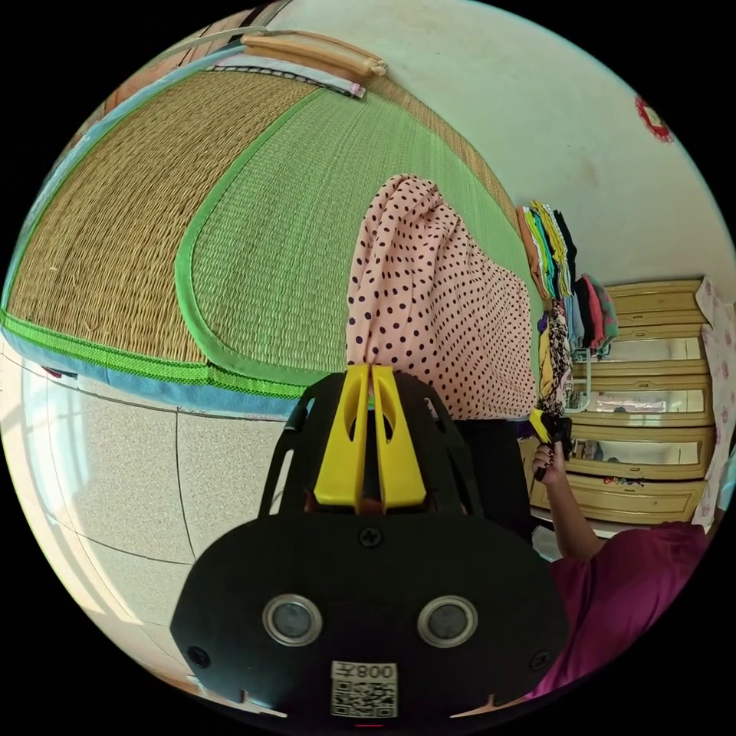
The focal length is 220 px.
closer to camera (the spot at pixel 251,349 vs the spot at pixel 215,445): The spot at pixel 251,349
depth at the spot at pixel 533,346: 897 mm
point-to-point distance the spot at pixel 533,346–the spot at pixel 441,523: 1172 mm
the spot at pixel 496,223 distance to camera: 706 mm
distant one of the spot at pixel 245,497, the spot at pixel 521,221: The spot at pixel 521,221
camera depth of the spot at pixel 441,523: 50 mm
3D distance between the spot at pixel 521,221 and the spot at pixel 215,445: 2105 mm
the spot at pixel 245,497 to the spot at pixel 251,349 straight line: 1000 mm
